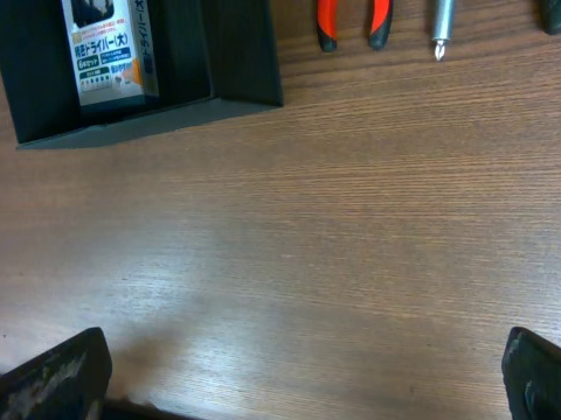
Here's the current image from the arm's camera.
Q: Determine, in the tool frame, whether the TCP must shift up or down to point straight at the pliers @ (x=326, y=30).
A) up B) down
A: A)
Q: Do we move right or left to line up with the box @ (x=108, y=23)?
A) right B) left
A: B)
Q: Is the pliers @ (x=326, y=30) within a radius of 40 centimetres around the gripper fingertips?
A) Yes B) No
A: A)
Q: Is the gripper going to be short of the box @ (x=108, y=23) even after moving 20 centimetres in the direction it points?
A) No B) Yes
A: B)
